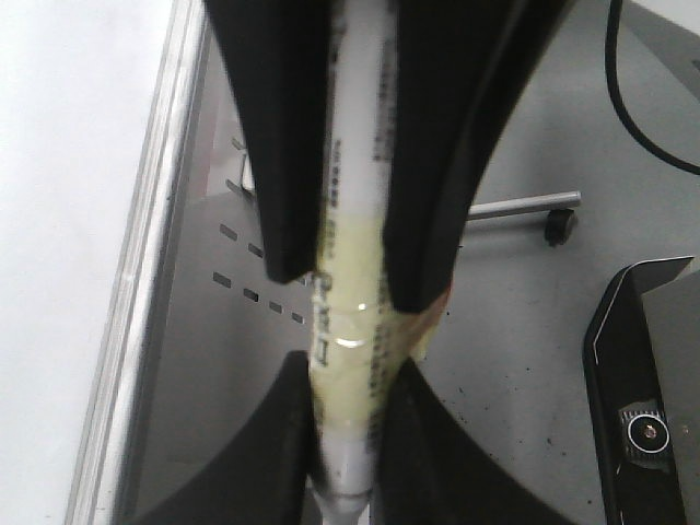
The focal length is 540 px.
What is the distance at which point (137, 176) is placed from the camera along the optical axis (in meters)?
0.290

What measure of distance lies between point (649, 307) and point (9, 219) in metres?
0.779

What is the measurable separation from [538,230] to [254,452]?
104.7 cm

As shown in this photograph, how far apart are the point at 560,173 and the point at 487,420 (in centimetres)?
50.2

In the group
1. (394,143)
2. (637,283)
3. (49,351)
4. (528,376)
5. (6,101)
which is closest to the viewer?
(394,143)

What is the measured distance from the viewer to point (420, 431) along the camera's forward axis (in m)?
0.083

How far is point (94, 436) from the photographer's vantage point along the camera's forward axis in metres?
0.242

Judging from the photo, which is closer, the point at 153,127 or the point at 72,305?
the point at 72,305

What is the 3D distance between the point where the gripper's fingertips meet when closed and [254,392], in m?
0.340

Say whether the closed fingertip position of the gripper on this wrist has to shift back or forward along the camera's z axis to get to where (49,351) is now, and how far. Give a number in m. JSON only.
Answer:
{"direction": "forward", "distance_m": 0.132}

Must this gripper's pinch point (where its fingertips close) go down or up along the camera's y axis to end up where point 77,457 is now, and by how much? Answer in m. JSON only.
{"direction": "down", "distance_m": 0.062}

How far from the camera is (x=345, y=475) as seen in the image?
0.337ft

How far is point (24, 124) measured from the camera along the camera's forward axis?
0.914ft

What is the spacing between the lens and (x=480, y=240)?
108.5cm

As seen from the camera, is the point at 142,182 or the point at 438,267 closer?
the point at 438,267

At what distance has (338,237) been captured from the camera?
8.9cm

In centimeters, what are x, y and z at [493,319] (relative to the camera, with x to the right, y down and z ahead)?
(26.9, 14.8, 101.5)

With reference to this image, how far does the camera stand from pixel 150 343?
266 mm

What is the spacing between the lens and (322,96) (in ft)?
0.278

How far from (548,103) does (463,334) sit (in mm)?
526

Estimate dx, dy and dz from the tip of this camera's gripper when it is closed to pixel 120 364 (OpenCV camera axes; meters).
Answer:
(-0.107, 0.025, 0.137)

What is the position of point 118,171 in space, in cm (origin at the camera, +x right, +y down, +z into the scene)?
(-12.3, -3.7, 28.8)

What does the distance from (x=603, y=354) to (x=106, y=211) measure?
0.799 m

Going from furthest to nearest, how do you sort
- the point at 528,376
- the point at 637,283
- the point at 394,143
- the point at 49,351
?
the point at 528,376 → the point at 637,283 → the point at 49,351 → the point at 394,143

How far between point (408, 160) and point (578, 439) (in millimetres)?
947

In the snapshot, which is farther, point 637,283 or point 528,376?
point 528,376

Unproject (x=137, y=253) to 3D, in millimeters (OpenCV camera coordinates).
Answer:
(-108, 6, 274)
